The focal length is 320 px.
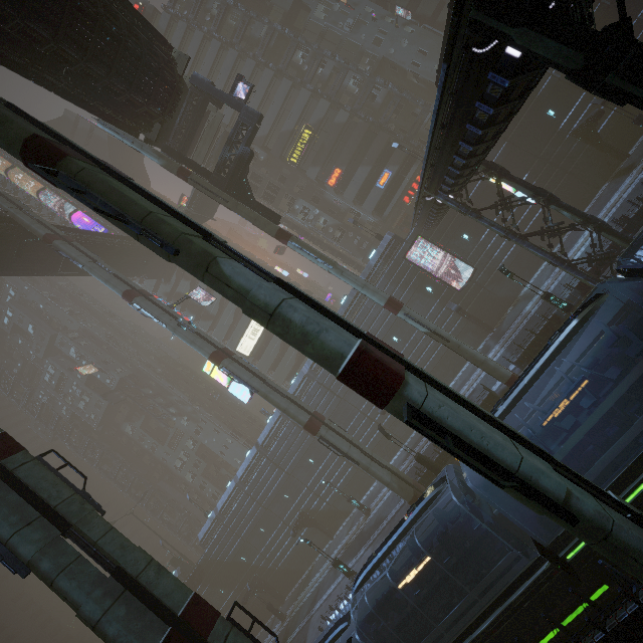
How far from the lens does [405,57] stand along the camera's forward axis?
137 feet

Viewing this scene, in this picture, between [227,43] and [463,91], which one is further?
[227,43]

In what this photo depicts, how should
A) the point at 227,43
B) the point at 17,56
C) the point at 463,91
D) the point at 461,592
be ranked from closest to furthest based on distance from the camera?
the point at 463,91, the point at 461,592, the point at 17,56, the point at 227,43

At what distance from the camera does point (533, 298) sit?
89.1 ft

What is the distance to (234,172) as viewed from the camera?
77.9 feet

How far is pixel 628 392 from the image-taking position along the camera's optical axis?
1104cm

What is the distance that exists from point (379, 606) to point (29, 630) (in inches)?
4159

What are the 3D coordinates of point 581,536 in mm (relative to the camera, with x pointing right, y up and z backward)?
(4695, -3878, -5812)

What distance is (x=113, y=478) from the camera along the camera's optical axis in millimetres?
61250

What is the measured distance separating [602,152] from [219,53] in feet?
156

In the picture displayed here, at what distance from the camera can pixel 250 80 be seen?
44094 millimetres

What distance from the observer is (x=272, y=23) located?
43.3 metres

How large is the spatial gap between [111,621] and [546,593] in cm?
1295

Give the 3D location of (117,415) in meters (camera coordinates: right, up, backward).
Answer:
(-39.87, -18.32, -62.69)

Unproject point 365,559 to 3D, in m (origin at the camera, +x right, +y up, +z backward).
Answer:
(3.62, -19.68, -26.62)

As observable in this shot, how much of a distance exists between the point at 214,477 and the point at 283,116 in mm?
61835

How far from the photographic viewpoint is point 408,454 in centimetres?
3216

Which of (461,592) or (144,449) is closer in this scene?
(461,592)

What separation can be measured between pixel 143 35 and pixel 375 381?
23.1 meters

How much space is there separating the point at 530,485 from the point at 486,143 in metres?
11.0

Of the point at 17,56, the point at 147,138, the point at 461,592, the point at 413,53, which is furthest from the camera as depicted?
the point at 413,53

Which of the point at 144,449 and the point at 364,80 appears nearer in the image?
the point at 364,80

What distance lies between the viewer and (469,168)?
1393 cm
